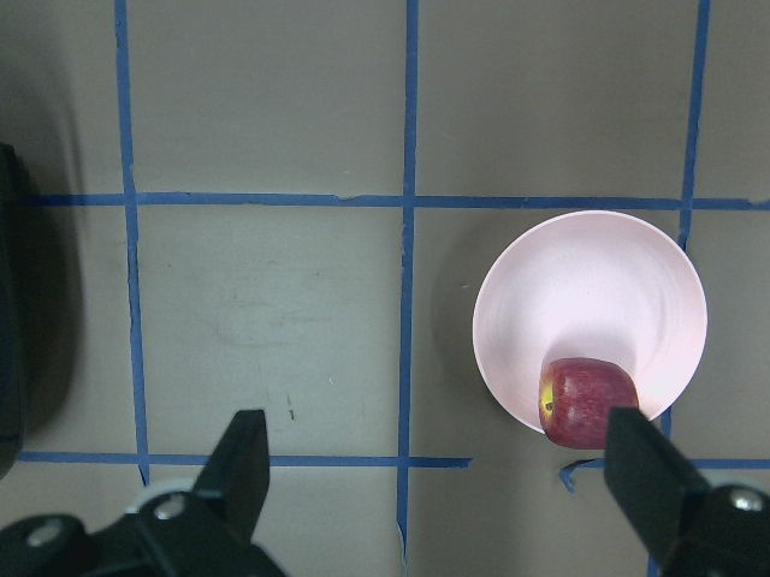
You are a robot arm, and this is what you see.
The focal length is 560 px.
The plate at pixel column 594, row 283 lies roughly 37 cm from the fingertips.
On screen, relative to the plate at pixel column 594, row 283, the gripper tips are lower.
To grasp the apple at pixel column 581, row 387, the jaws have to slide right.
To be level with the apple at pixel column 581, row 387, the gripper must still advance 26 cm.
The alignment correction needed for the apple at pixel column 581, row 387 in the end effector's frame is 13 cm to the right and 9 cm down.
